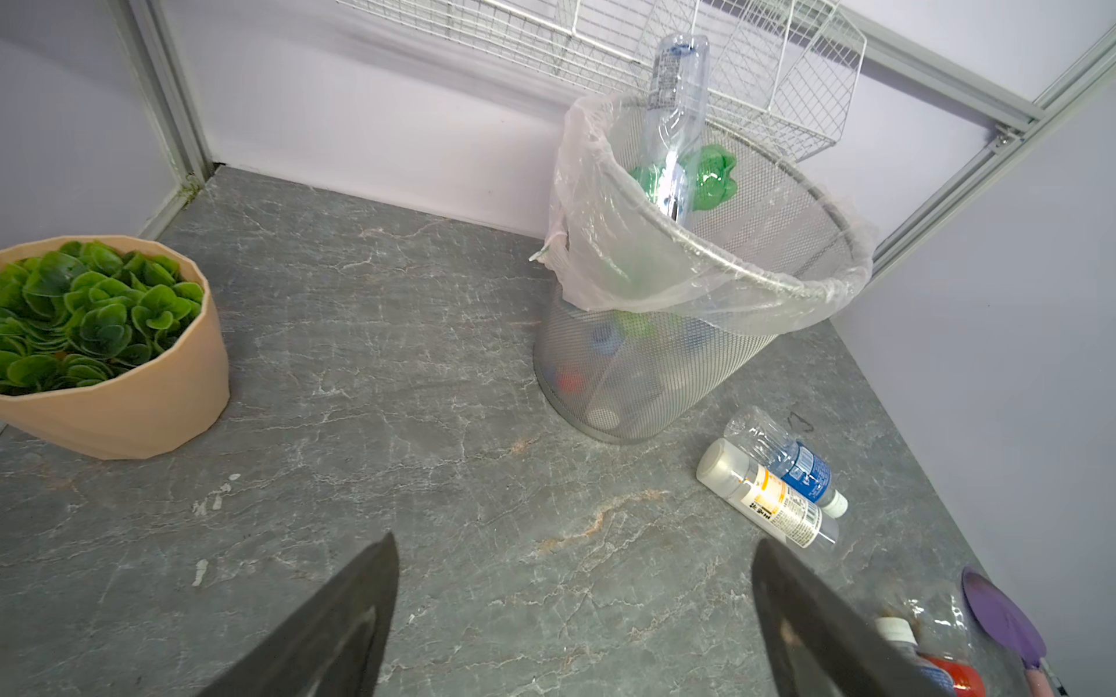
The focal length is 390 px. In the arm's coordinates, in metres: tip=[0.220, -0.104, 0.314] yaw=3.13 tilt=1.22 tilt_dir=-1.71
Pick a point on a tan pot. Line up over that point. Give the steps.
Tan pot: at (129, 417)
Where the gripper would land: (431, 674)
Offset right in the picture: about -0.239 m
Offset up in the picture: about 0.125 m
Picture right, in the arm's axes = (cos(yaw), sin(yaw)) = (cos(3.13), sin(3.13)) = (-1.000, 0.012)
Picture up, in the arm's axes = (-sin(yaw), cos(yaw)) = (-0.012, -1.000)
Move = offset right * picture right + offset up * picture up = -0.239 * (-1.000, 0.012) + 0.125 * (-0.012, -1.000) = (0.237, -0.128) m
New position = tip + move = (0.220, -0.104) + (0.237, -0.128) = (0.457, -0.232) m
Distance to move = sqrt(0.237^2 + (-0.128)^2) = 0.269 m
Lined up before the move (within 0.02 m)? 0.269 >= 0.02, so no
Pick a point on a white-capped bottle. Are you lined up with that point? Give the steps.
White-capped bottle: at (730, 473)
Where the gripper would land: (431, 674)
Offset right in the picture: about 0.294 m
Offset up in the picture: about 0.172 m
Picture right, in the arm's axes = (cos(yaw), sin(yaw)) = (cos(3.13), sin(3.13)) = (-1.000, 0.012)
Picture up, in the arm's axes = (-sin(yaw), cos(yaw)) = (-0.012, -1.000)
Move = offset right * picture right + offset up * picture up = 0.294 * (-1.000, 0.012) + 0.172 * (-0.012, -1.000) = (-0.296, -0.168) m
New position = tip + move = (0.220, -0.104) + (-0.296, -0.168) = (-0.076, -0.272) m
Distance to move = sqrt((-0.296)^2 + (-0.168)^2) = 0.340 m
Lined up (within 0.02 m)? 0.340 >= 0.02, so no
